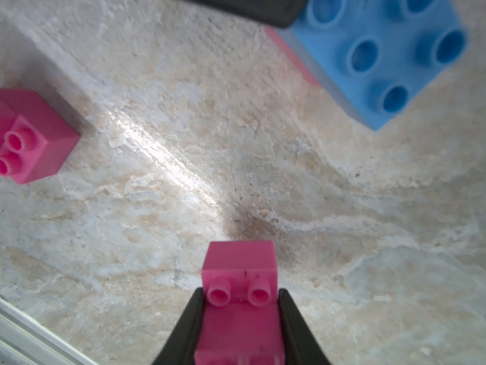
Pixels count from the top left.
sideways + vertical offset from gripper axis to the blue brick @ (375, 48)
(in inches) Round it. Positive means right and up. +1, +4
The pink square brick @ (239, 268) — depth in inches? Round it. 3
Give the two-axis move, ignoring depth, that centers the gripper on the red stepped lego assembly @ (20, 137). (in inches) Round it. Positive means right and up. -4, +3
In the direction the fingers point, how far is the red stepped lego assembly @ (20, 137) ahead of the jaws in inches? Round it. 1
